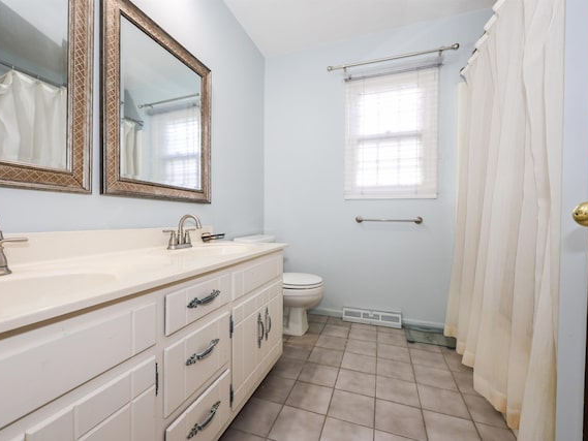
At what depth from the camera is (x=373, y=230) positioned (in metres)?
2.28

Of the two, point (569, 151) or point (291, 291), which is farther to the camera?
point (291, 291)

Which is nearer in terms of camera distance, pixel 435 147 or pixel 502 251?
pixel 502 251

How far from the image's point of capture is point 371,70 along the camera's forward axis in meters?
2.25

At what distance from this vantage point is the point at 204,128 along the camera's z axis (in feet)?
5.38

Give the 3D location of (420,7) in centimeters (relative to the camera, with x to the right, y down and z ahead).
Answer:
(93, -158, 197)

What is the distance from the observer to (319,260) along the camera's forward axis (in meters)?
2.43

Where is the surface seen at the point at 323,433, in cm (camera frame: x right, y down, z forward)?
(13, 92, 113)

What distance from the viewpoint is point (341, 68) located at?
2313 mm

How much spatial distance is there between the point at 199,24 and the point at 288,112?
3.38 ft

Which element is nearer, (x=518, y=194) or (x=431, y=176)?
(x=518, y=194)

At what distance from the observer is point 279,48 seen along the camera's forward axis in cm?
241

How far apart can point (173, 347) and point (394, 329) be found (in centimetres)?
191

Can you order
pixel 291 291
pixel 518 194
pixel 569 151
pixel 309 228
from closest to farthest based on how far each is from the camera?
pixel 569 151 < pixel 518 194 < pixel 291 291 < pixel 309 228

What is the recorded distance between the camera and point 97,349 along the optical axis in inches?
21.1

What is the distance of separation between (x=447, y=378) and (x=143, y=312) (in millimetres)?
1691

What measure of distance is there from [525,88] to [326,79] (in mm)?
1605

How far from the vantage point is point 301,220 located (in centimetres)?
247

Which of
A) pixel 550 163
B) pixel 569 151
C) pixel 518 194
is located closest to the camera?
pixel 569 151

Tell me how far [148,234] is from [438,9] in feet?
8.35

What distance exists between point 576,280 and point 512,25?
1.40 metres

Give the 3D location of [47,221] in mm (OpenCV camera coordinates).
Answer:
(-861, 3, 877)

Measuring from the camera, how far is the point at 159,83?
1.34 meters
